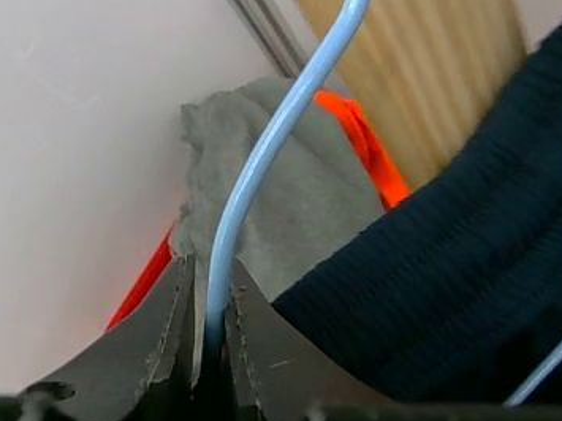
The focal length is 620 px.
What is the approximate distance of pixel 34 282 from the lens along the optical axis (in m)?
0.57

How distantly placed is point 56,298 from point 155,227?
0.14m

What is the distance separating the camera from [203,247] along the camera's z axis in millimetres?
486

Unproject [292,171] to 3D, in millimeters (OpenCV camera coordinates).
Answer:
(8, -34, 515)

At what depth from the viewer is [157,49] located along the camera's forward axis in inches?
25.45

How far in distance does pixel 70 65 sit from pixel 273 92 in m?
0.20

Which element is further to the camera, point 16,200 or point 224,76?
point 224,76

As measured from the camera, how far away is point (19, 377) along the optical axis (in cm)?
57.2

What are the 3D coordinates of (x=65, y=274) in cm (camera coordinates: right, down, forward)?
(-21.9, 6.3, 59.9)

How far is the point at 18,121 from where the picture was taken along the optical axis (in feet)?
1.76

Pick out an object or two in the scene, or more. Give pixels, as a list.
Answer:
- hanger [312,78]

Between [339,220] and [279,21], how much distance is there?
0.872 ft

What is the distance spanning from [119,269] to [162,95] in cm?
19.4

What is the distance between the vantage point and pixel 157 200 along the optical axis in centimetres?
67.7

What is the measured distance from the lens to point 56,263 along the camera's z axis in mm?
587

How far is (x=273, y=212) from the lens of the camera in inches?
19.35
